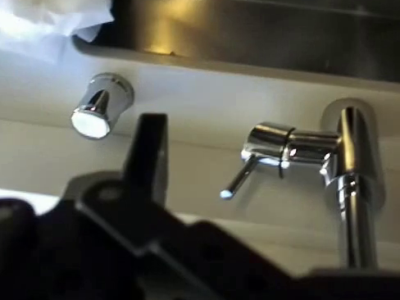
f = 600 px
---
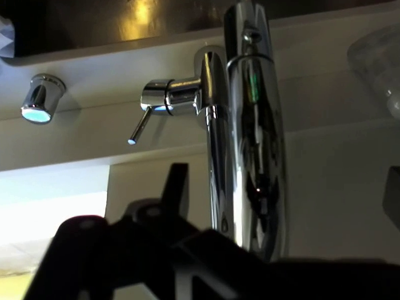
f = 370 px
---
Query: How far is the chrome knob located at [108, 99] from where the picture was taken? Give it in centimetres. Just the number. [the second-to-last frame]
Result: 59.4
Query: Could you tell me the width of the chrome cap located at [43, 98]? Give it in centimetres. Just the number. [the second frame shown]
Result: 4.2
